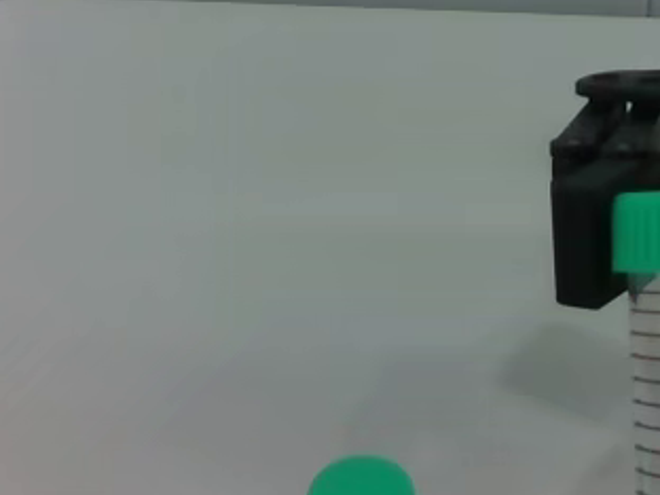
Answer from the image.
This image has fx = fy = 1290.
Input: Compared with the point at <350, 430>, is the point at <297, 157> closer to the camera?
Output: No
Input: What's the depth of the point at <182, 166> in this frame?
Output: The depth is 578mm.
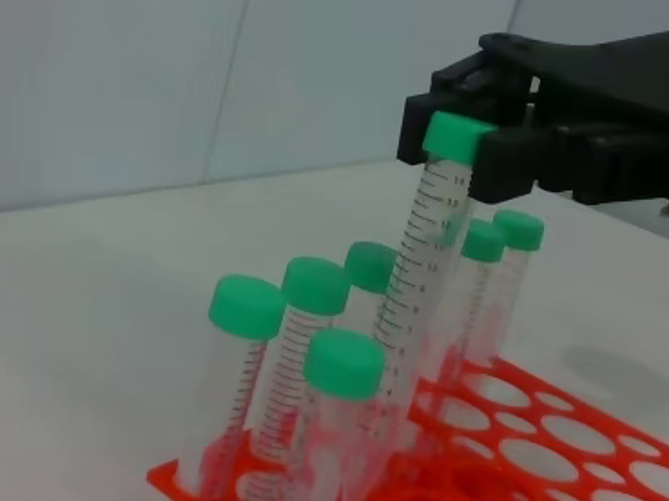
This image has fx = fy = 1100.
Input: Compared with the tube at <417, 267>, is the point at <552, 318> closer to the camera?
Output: No
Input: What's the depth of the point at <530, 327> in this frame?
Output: The depth is 681mm.
